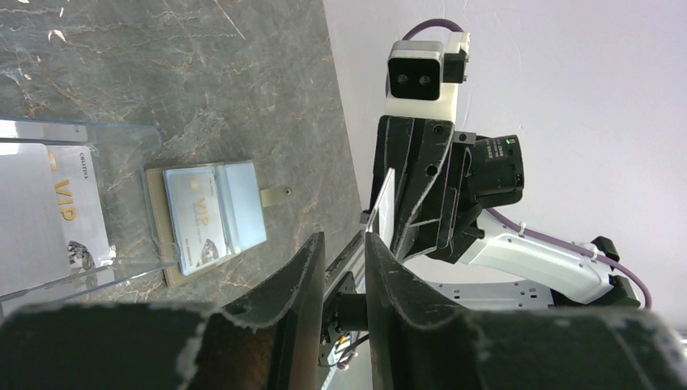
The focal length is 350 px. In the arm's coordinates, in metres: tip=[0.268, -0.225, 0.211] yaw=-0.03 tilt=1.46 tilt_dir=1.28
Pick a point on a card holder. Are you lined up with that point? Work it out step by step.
Card holder: at (239, 207)
Going straight down, the gripper lands at: (57, 275)
Gap right in the picture ≈ 0.152 m
Gap up in the picture ≈ 0.100 m
Picture right, in the arm's axes = (cos(yaw), sin(yaw)) = (cos(-0.03), sin(-0.03)) = (1.000, -0.030)
Picture up, in the arm's axes = (-sin(yaw), cos(yaw)) = (0.030, 1.000)
Move = gap right × picture right + gap up × picture up = 0.152 × (1.000, -0.030) + 0.100 × (0.030, 1.000) = (0.155, 0.095) m
Target = tip + move = (0.268, -0.225) + (0.155, 0.095) = (0.423, -0.130) m
Length of the move = √(0.155² + 0.095²) = 0.182 m
Lined up (within 0.02 m)? 0.182 ≥ 0.02, so no
